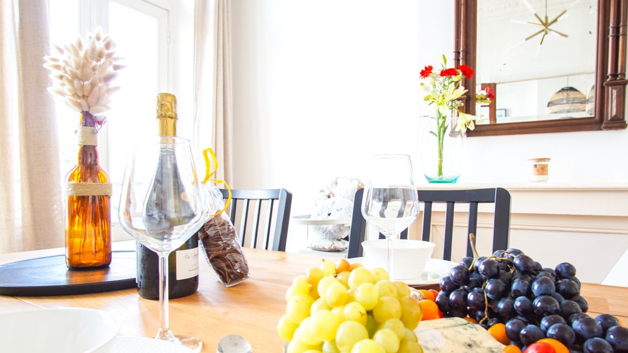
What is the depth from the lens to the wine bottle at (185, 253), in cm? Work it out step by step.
Opposite edges: (170, 93), (170, 298)
Real size parallel to the image plane ≈ 38.6 cm
Size in the image = 298 - 93 = 205 px
Focal length ≈ 390 px
Distance from the camera = focal length × real size / size in the image = 390 × 38.6 / 205 = 73.4 cm
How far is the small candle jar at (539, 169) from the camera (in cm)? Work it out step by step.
Opposite edges: (539, 157), (539, 182)
Real size parallel to the image plane ≈ 13.8 cm
Size in the image = 182 - 157 = 25 px
Distance from the camera = focal length × real size / size in the image = 390 × 13.8 / 25 = 215.3 cm
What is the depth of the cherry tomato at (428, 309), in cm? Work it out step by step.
Opposite edges: (419, 302), (440, 317)
Real size parallel to the image plane ≈ 3.2 cm
Size in the image = √((440 - 419)² + (317 - 302)²) = 26 px
Distance from the camera = focal length × real size / size in the image = 390 × 3.2 / 26 = 48.0 cm
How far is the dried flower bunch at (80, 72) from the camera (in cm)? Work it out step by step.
Opposite edges: (96, 29), (96, 115)
Real size parallel to the image plane ≈ 18.8 cm
Size in the image = 115 - 29 = 86 px
Distance from the camera = focal length × real size / size in the image = 390 × 18.8 / 86 = 85.3 cm
